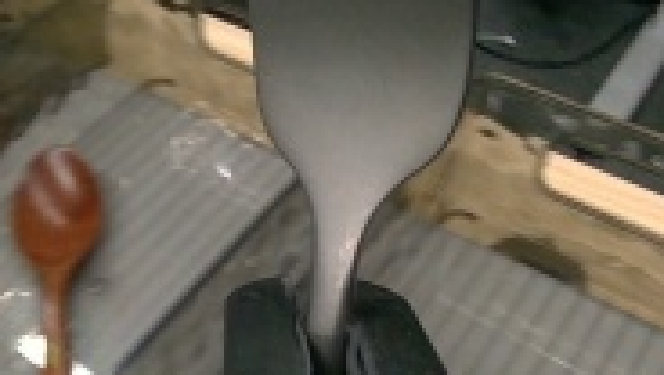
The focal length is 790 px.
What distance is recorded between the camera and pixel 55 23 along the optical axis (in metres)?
0.380

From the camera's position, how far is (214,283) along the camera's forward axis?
248 millimetres

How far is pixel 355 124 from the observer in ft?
0.315

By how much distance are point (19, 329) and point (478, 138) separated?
20.6 cm

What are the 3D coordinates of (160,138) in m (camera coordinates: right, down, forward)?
(-0.088, -0.025, 0.398)

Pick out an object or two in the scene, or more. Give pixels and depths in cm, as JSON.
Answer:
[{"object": "metal fork", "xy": [351, 66], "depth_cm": 9.6}]

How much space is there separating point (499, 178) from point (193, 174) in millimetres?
142

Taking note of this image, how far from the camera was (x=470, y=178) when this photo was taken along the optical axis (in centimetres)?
35.1

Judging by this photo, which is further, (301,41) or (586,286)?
(586,286)

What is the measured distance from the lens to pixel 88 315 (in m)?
0.319

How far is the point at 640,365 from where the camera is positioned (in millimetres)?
319

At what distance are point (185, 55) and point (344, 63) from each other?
1.062 feet

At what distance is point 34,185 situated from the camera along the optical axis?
1.122ft

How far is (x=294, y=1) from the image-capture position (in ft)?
0.314

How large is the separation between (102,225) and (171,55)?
104 millimetres

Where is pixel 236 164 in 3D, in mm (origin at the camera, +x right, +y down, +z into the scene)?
(-48, -11, 386)

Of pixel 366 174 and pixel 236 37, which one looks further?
pixel 236 37

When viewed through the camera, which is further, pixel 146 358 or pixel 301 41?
pixel 146 358
